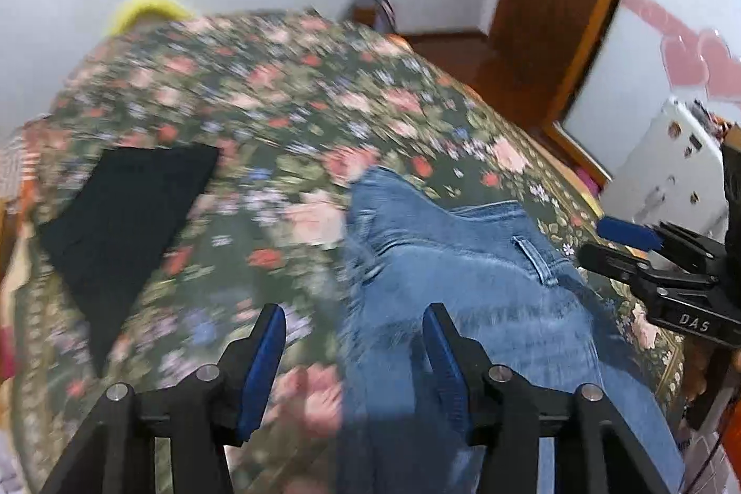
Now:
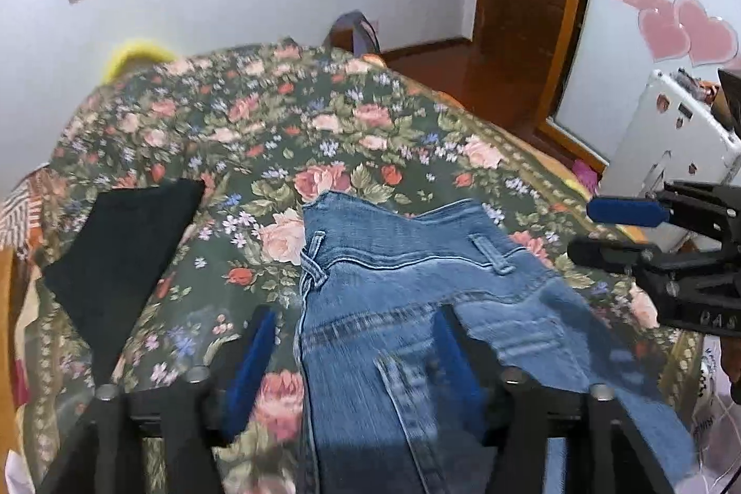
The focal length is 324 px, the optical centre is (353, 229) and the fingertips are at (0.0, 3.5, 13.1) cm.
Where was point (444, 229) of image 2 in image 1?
[488, 228]
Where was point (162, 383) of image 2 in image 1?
[174, 374]
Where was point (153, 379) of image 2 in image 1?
[164, 368]
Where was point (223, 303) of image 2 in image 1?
[248, 287]
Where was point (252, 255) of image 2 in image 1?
[279, 236]
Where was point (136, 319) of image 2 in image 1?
[137, 293]
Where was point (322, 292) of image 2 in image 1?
[375, 282]
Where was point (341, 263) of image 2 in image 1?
[394, 249]
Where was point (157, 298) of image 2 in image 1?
[168, 273]
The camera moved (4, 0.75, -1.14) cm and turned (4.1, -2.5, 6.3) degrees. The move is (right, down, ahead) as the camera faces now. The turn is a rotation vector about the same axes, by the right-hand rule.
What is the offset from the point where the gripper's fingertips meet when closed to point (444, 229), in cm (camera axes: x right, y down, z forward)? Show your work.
In image 1: (488, 228)
Lens distortion: too large to triangulate
Depth ≈ 25.2 cm
Right of the camera = (x − centre x) × depth ÷ focal length = (444 − 353) × 25.2 ÷ 324 = 7.1 cm
Down from the camera = (y − centre y) × depth ÷ focal length = (229 − 229) × 25.2 ÷ 324 = 0.0 cm
From the fingertips = (right, down, depth) − fingertips = (7.1, 0.0, 25.2) − (0.0, 3.5, 13.1) = (7.1, -3.5, 12.1) cm
Between the fingers? no
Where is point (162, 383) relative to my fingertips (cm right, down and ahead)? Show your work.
In image 1: (174, 374)
Lens distortion: too large to triangulate
Depth ≈ 18.2 cm
Right of the camera ≈ -13.6 cm
Down from the camera ≈ 10.9 cm
From the fingertips = (right, down, depth) − fingertips = (-13.6, 10.9, 18.2) − (0.0, 3.5, 13.1) = (-13.6, 7.4, 5.1) cm
Between the fingers? no
